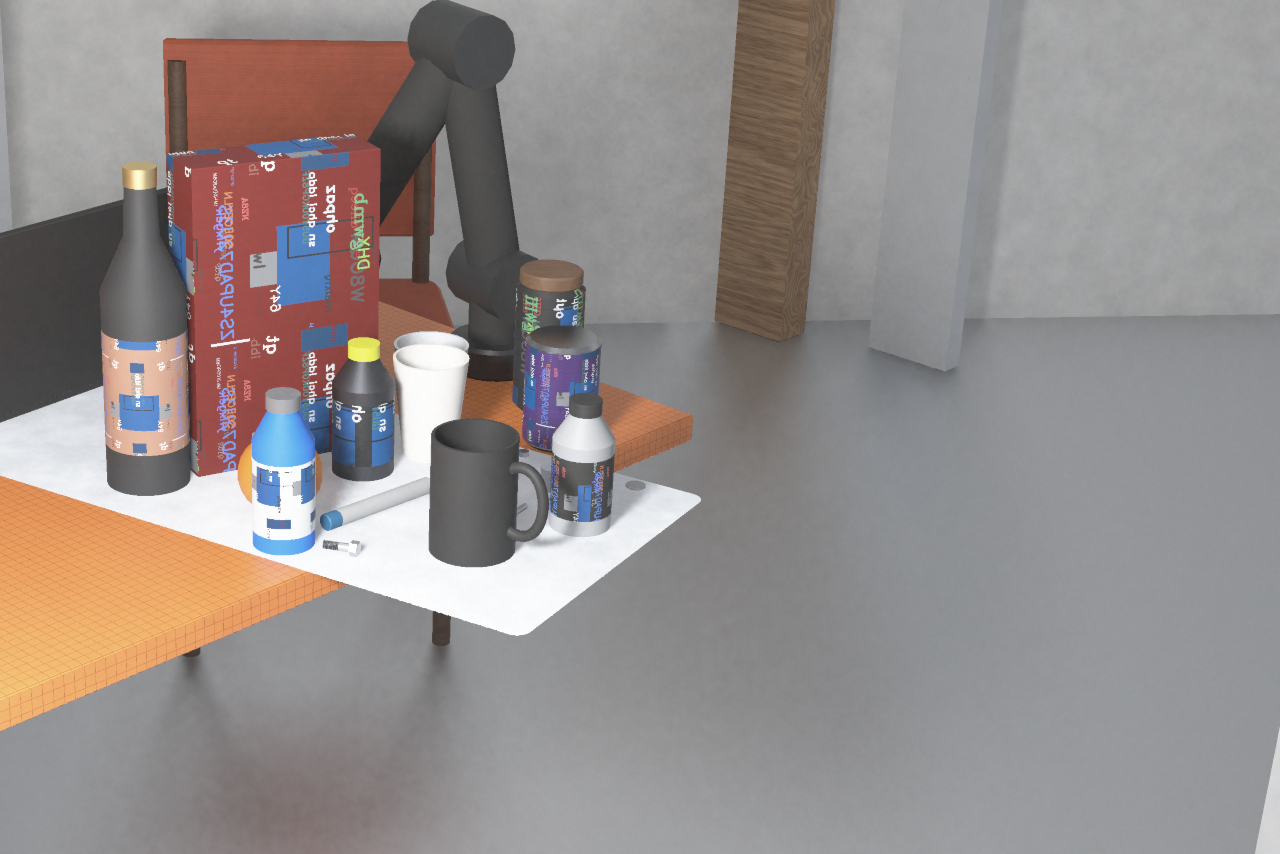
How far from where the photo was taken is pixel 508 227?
7.367 ft

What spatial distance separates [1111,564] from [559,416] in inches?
74.49

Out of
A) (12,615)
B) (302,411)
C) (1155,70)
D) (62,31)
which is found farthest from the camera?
(1155,70)

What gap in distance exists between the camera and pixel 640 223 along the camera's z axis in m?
4.664

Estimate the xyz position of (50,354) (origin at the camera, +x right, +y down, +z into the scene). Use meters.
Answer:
(-0.580, -0.071, 2.126)

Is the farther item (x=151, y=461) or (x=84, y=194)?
(x=84, y=194)

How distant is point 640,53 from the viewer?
14.823ft

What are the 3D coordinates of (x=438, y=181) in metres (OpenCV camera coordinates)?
(-0.423, -0.516, 4.538)

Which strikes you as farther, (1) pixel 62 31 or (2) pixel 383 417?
(1) pixel 62 31

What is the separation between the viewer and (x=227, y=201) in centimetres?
193.7

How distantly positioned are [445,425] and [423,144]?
1.375ft

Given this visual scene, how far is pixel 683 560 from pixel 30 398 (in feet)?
5.568

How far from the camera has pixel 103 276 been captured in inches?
84.18

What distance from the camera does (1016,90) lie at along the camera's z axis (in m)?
4.719

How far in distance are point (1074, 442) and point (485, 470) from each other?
2607 mm

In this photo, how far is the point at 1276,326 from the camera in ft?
16.359

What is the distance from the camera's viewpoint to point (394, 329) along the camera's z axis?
95.29 inches
